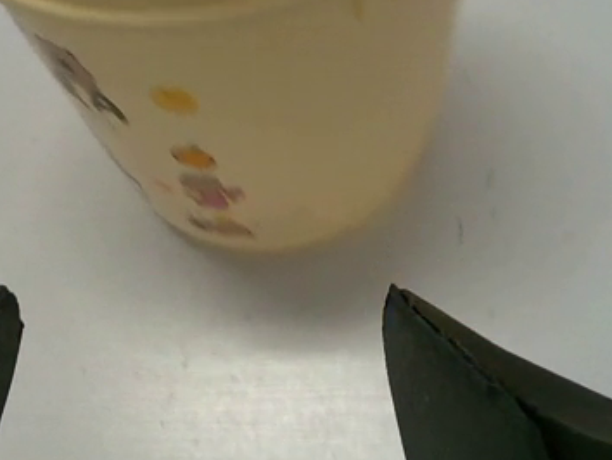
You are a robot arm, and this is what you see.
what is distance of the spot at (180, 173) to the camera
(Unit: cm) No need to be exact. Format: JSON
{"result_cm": 33}
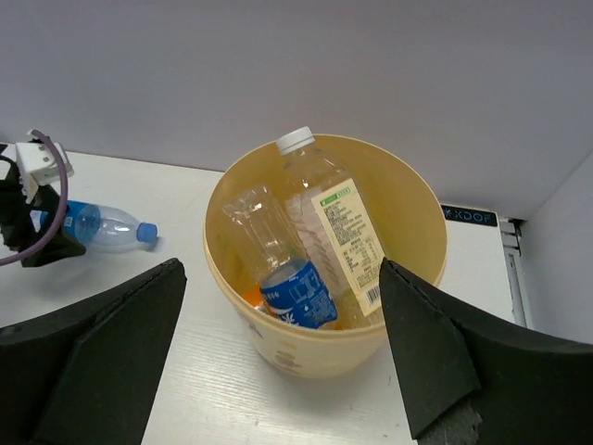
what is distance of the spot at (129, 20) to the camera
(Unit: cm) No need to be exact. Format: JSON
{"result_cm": 49}
